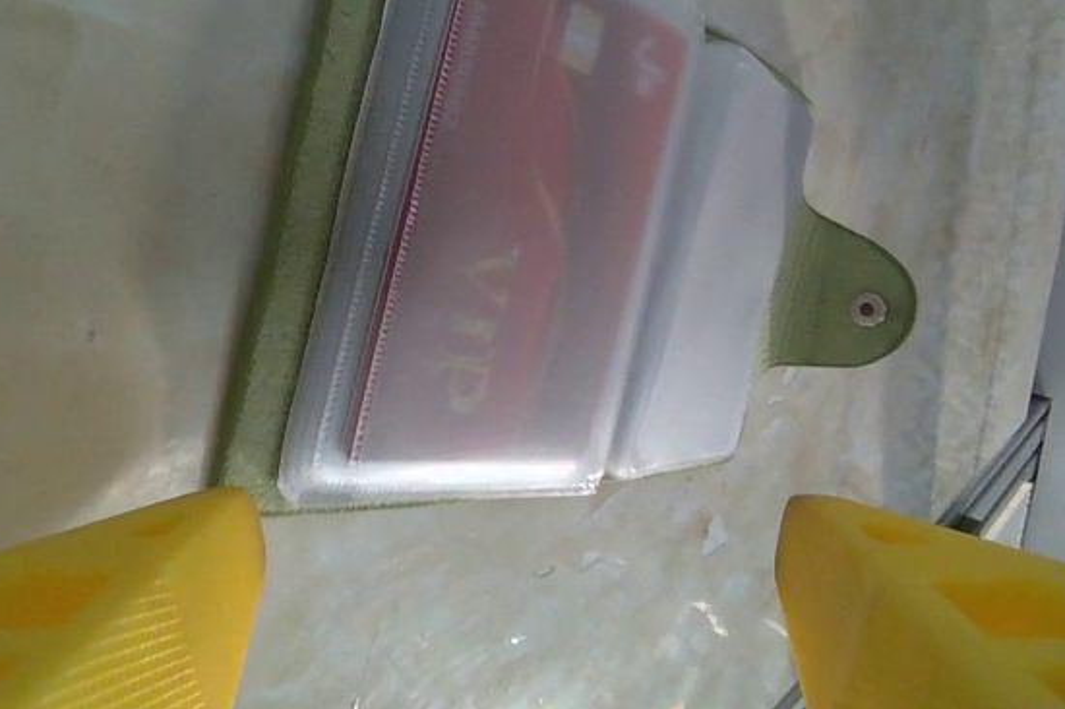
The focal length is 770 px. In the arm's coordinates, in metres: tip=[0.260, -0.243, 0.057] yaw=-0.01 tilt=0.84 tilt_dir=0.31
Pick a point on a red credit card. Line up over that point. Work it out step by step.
Red credit card: pixel (516, 254)
Spot straight below the gripper: (356, 441)
Error right in the image: about 0.031 m
Error up in the image: about 0.025 m
Image right, in the arm's axes = (cos(yaw), sin(yaw)) = (cos(-0.01), sin(-0.01)) = (1.000, -0.010)
Image up, in the arm's axes = (-sin(yaw), cos(yaw)) = (0.010, 1.000)
Move = error right * image right + error up * image up = 0.031 * (1.000, -0.010) + 0.025 * (0.010, 1.000) = (0.031, 0.025) m
Goal = tip + move = (0.260, -0.243) + (0.031, 0.025) = (0.291, -0.218) m
Length of the move = sqrt(0.031^2 + 0.025^2) = 0.040 m
Lined up to begin with (within 0.02 m)? 0.040 >= 0.02, so no
